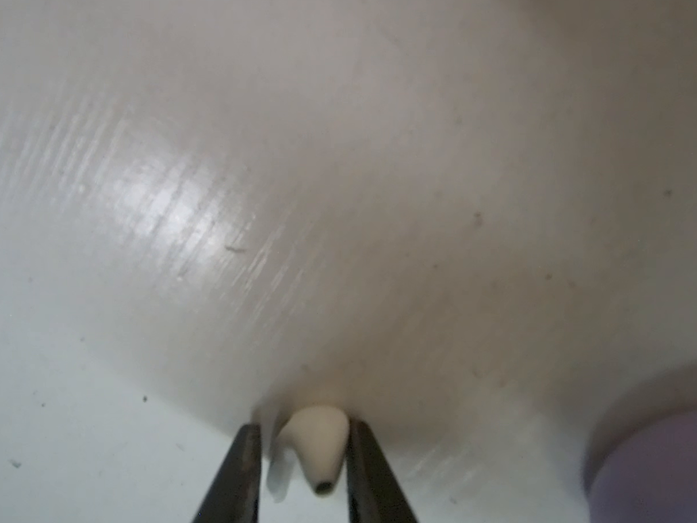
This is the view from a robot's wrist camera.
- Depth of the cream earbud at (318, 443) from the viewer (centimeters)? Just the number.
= 9.2
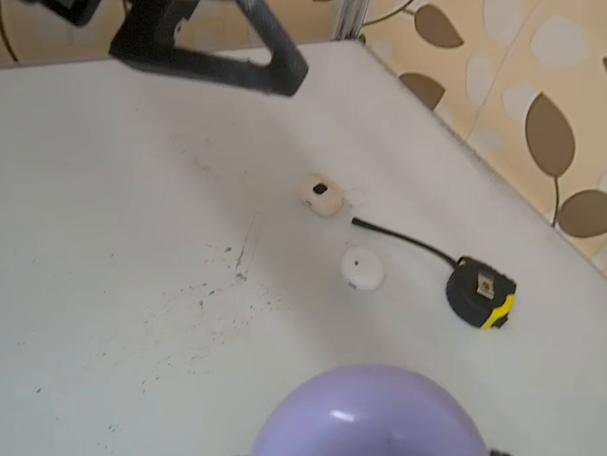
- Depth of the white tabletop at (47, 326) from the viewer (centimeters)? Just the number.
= 37.4
